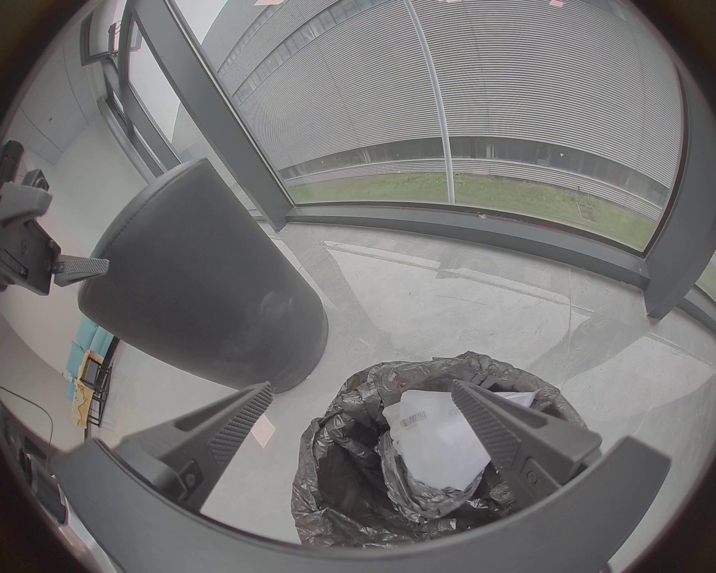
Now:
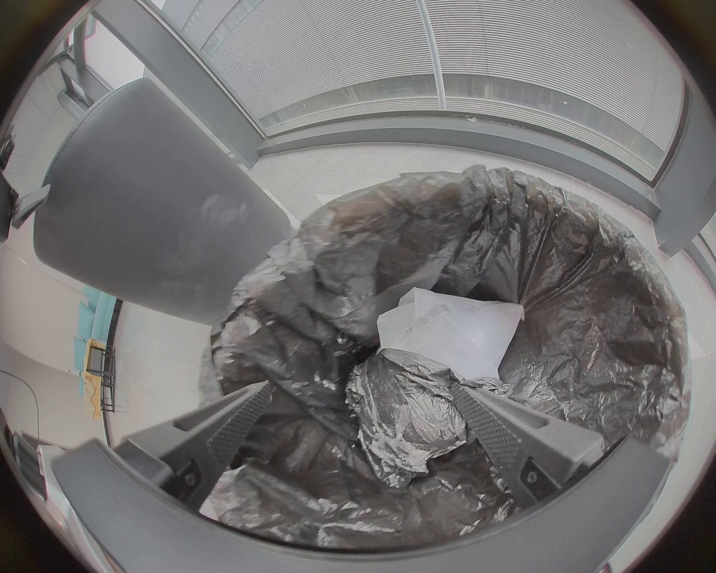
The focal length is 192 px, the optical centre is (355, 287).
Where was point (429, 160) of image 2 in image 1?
[444, 254]
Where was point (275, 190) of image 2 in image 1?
[303, 262]
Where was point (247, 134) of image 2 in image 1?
[277, 200]
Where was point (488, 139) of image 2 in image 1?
[496, 236]
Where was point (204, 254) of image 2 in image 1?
[258, 341]
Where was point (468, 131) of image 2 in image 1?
[479, 229]
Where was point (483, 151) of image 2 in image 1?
[491, 246]
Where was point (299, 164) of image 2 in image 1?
[326, 240]
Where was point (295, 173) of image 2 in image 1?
[323, 249]
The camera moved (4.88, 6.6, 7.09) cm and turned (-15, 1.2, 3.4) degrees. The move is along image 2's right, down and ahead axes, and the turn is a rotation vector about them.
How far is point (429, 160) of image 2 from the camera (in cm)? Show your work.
In image 1: (444, 254)
Lens distortion: too large to triangulate
Estimated depth ≈ 36.9 cm
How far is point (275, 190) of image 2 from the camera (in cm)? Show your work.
In image 1: (303, 262)
Lens distortion: too large to triangulate
Estimated depth ≈ 56.0 cm
